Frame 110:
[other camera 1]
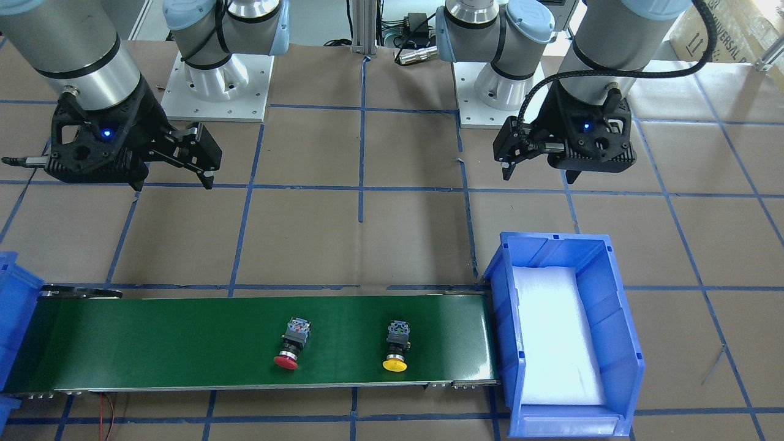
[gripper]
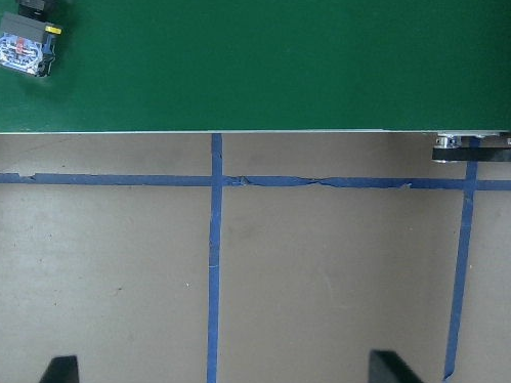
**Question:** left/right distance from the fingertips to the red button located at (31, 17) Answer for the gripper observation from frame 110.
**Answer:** 12.9 centimetres left to line up with the red button located at (31, 17).

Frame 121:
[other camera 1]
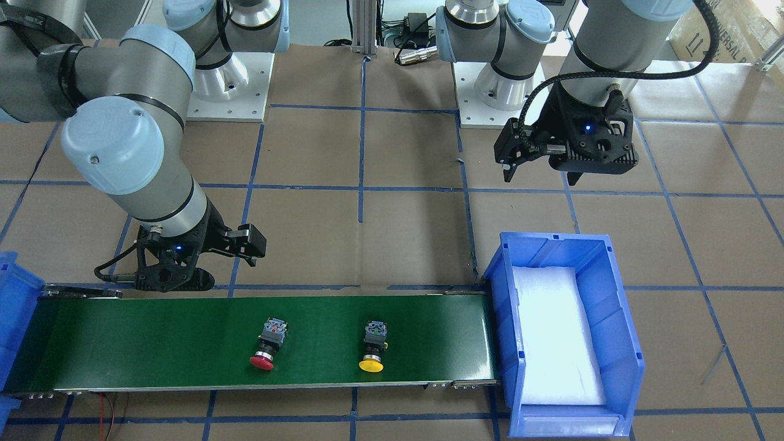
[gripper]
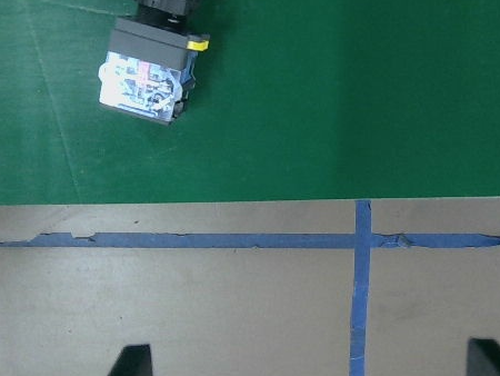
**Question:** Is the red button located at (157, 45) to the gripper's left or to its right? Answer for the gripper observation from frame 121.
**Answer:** Left, I think.

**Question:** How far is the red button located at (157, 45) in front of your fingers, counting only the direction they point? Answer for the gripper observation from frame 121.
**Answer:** About 6.9 centimetres along the axis.

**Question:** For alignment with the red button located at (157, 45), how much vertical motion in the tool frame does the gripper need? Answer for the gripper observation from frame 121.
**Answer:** You need 10.1 centimetres up.

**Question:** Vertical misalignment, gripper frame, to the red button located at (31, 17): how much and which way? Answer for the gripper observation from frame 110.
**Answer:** The red button located at (31, 17) is 16.6 centimetres up.

